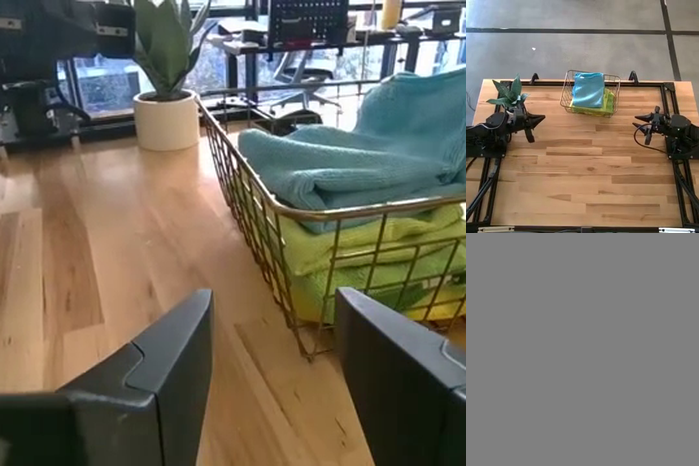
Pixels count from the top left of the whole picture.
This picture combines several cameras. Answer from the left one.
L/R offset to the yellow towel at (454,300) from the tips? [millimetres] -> Just about 135mm to the right.
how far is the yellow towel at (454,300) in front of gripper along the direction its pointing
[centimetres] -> 15.2cm.
